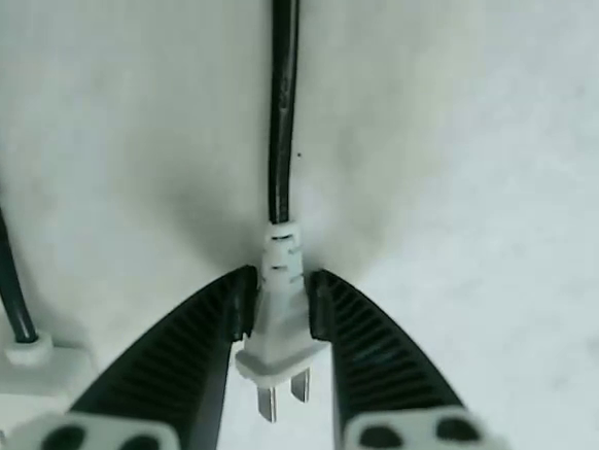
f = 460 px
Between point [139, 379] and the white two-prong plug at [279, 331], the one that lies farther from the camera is the white two-prong plug at [279, 331].
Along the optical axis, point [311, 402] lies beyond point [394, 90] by 5.3 cm.
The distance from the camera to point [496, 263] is 13.6 cm.
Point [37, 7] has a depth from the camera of 11.1 cm.
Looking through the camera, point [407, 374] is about 9.2 cm away.
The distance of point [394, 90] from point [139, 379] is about 8.8 cm.
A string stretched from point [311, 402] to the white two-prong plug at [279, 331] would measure 5.4 cm.
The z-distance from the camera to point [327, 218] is 13.3 cm.
